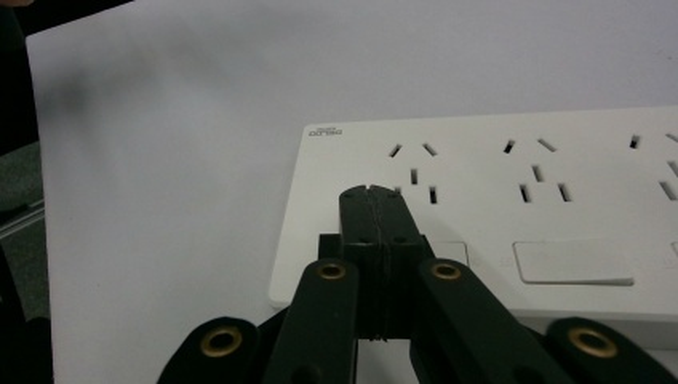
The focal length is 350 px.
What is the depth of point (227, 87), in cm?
23.4
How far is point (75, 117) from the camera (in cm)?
23.6
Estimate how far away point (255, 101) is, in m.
0.219
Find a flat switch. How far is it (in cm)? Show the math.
Location: (570, 261)
Edge pixels: (517, 262), (630, 262)
Span in pixels = 630 − 517 = 113 px
True span ≈ 3.1 cm
Distance = focal length × true span / span in pixels = 350 × 3.1 / 113 = 9.6 cm
